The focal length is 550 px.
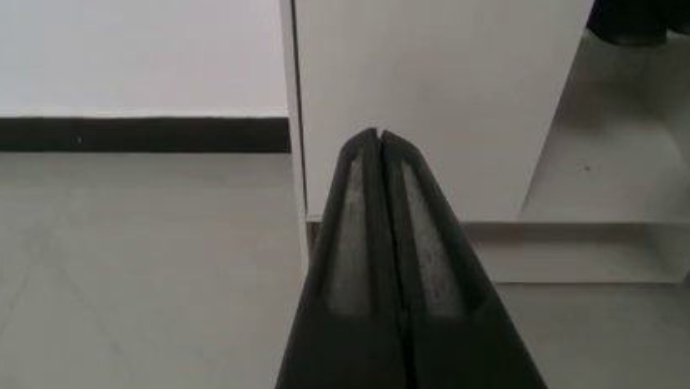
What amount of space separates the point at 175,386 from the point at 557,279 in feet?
1.535

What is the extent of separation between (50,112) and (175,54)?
22.4 cm

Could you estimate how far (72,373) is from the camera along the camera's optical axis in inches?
24.08

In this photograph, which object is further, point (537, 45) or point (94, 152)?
point (94, 152)

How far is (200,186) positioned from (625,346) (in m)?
0.584

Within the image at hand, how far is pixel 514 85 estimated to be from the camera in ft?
1.512

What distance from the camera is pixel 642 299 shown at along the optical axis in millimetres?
689

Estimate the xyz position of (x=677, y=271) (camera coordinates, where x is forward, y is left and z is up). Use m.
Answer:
(0.683, -0.408, -0.094)

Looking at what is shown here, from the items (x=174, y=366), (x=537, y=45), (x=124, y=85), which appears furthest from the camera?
(x=124, y=85)

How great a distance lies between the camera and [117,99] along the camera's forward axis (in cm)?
77.2

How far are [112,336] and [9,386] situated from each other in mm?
115

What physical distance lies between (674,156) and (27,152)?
0.899 metres

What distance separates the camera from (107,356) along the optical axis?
625 mm

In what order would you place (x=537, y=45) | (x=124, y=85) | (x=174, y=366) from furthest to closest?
(x=124, y=85) > (x=174, y=366) > (x=537, y=45)

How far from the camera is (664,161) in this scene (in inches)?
25.92

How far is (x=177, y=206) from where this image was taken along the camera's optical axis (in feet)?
2.515

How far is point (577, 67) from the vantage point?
0.749 metres

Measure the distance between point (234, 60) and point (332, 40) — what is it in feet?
1.127

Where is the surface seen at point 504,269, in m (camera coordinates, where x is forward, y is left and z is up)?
(0.687, -0.196, -0.092)

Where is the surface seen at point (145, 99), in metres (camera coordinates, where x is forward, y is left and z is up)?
(0.772, 0.285, 0.136)

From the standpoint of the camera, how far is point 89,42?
0.706 metres

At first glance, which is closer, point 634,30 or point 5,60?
point 634,30
